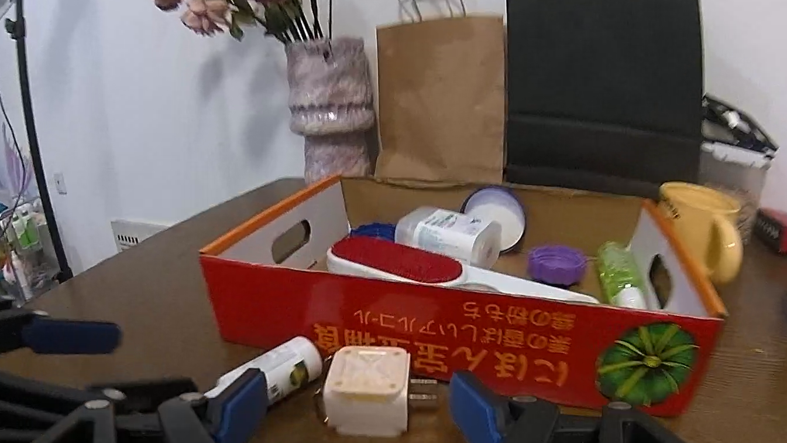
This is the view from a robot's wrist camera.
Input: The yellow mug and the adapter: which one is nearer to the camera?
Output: The adapter, it seems.
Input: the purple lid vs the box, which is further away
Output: It's the purple lid.
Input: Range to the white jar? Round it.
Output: 37 cm.
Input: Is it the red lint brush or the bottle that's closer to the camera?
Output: It's the bottle.
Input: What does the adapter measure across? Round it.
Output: About 5 cm across.
